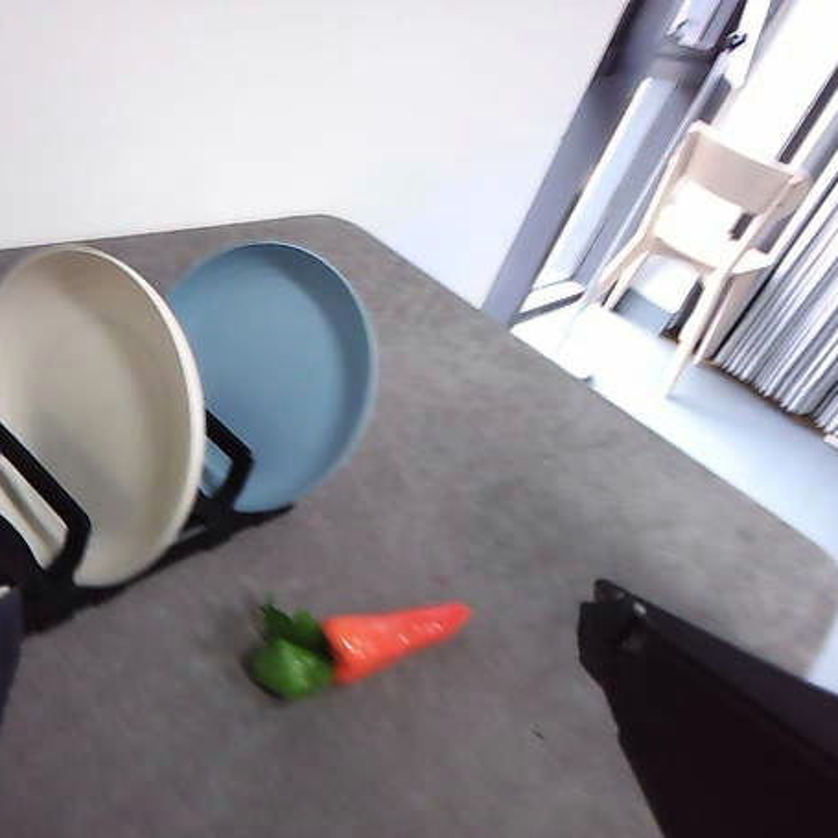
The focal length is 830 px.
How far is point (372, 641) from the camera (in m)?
0.54
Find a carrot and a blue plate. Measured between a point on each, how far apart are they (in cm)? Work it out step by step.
Carrot: at (369, 643), depth ≈ 53.4 cm
Blue plate: at (279, 330), depth ≈ 62.3 cm
Offset across the image ≈ 22.1 cm
Depth offset = 62.3 − 53.4 = 8.9 cm
Distance = √(offset across the image² + depth offset²) = √(22.1² + 8.9²) = 23.8 cm
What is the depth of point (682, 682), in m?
0.09
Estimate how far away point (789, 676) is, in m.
0.08
